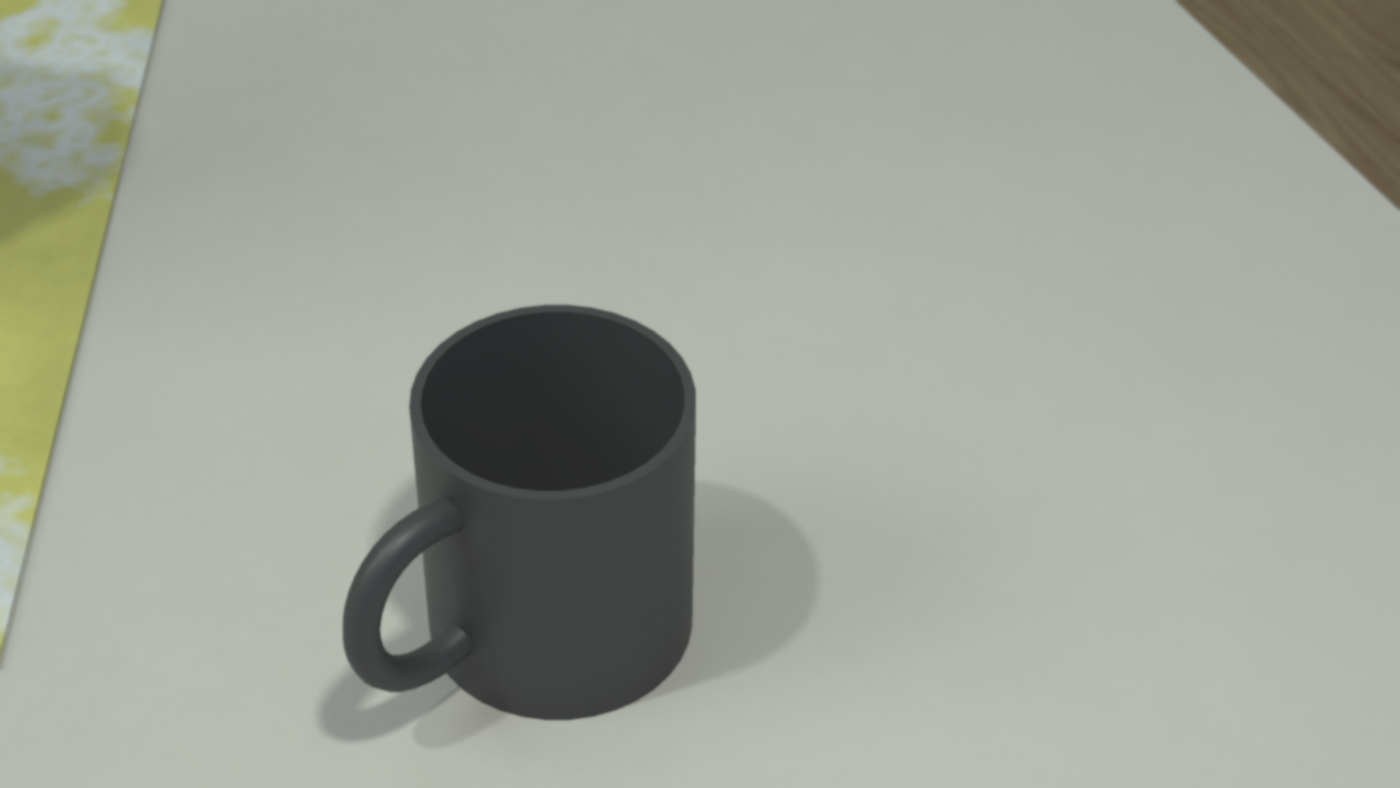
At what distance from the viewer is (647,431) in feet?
2.275

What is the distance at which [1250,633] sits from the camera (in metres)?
0.709

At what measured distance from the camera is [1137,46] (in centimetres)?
92.1

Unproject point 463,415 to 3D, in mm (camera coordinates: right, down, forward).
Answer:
(-65, 6, 686)

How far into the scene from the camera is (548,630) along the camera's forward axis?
2.156 feet

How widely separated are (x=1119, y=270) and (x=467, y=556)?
28.0cm

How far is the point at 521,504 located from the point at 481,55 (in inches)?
12.81

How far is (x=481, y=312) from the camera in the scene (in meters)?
0.807

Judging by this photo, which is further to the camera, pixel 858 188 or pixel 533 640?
pixel 858 188

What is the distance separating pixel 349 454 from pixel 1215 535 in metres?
0.261

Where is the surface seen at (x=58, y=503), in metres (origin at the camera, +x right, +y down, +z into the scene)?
(-0.191, 0.033, 0.741)

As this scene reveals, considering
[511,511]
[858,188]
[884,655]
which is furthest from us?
[858,188]

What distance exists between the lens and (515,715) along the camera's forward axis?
683mm

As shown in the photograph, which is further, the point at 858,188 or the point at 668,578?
the point at 858,188

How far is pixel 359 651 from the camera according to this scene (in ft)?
2.089

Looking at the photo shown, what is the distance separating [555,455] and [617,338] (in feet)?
0.170

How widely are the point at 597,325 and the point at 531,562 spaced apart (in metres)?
0.074

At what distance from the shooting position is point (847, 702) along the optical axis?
688 mm

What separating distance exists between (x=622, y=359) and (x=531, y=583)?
7.3cm

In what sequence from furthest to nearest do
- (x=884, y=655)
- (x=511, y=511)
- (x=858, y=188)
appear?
1. (x=858, y=188)
2. (x=884, y=655)
3. (x=511, y=511)

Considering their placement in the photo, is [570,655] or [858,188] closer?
[570,655]

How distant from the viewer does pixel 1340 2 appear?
2348mm

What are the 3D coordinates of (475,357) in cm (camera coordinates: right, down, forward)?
(-6.1, -1.0, 67.7)
